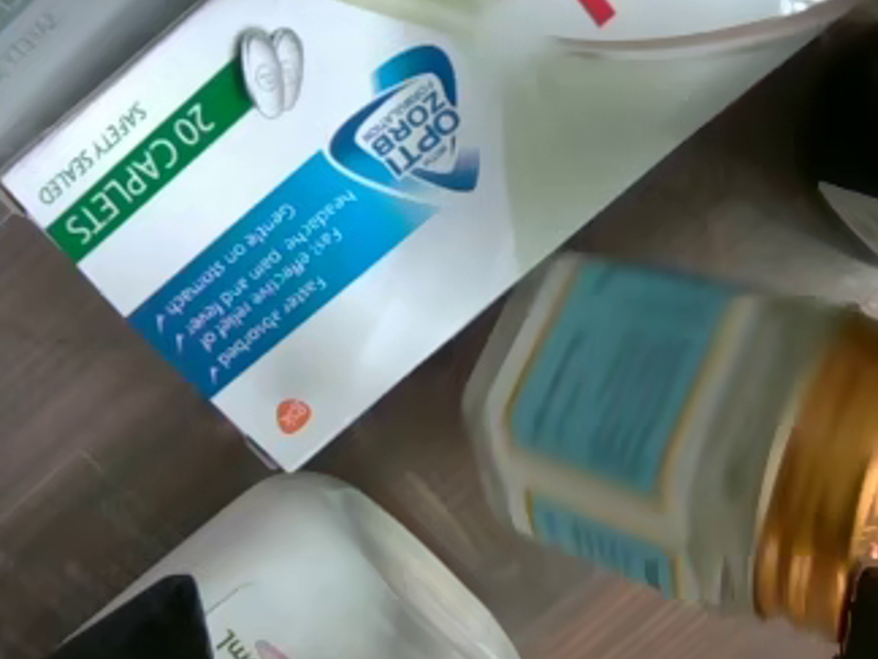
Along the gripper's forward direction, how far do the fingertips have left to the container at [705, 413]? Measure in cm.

1.5

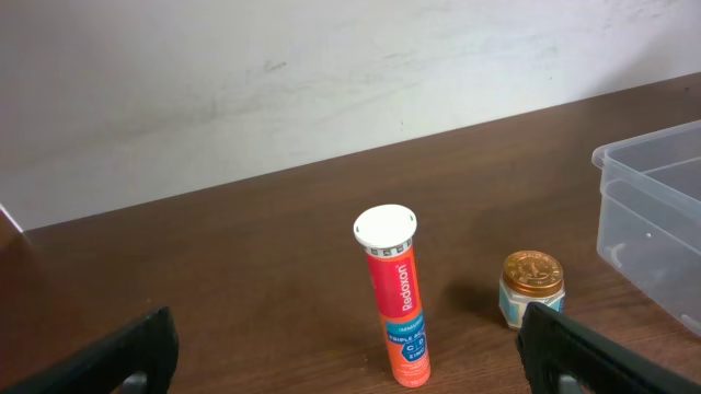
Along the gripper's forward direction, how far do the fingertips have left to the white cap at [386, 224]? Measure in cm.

8.6

